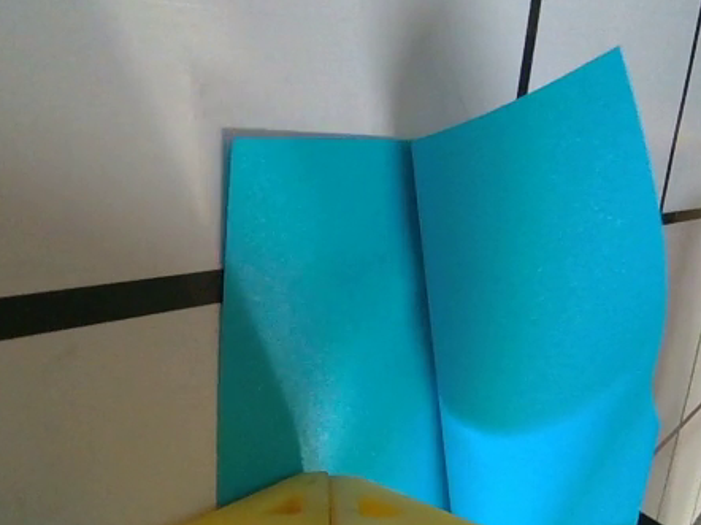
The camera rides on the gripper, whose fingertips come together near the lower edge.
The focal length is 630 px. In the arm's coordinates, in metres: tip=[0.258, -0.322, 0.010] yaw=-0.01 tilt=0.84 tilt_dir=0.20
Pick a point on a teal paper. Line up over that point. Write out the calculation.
Teal paper: at (543, 243)
Where the gripper would land: (314, 503)
Gap right in the picture ~ 0.023 m
Gap up in the picture ~ 0.040 m
Picture right, in the arm's axes = (cos(yaw), sin(yaw)) = (cos(-0.01), sin(-0.01)) = (1.000, -0.010)
Picture up, in the arm's axes = (-sin(yaw), cos(yaw)) = (0.010, 1.000)
Move = gap right * picture right + gap up * picture up = 0.023 * (1.000, -0.010) + 0.040 * (0.010, 1.000) = (0.023, 0.040) m
Target = tip + move = (0.258, -0.322) + (0.023, 0.040) = (0.281, -0.282) m
Distance to move = sqrt(0.023**2 + 0.040**2) = 0.046 m
Lined up before moving (within 0.02 m)? 0.046 >= 0.02, so no
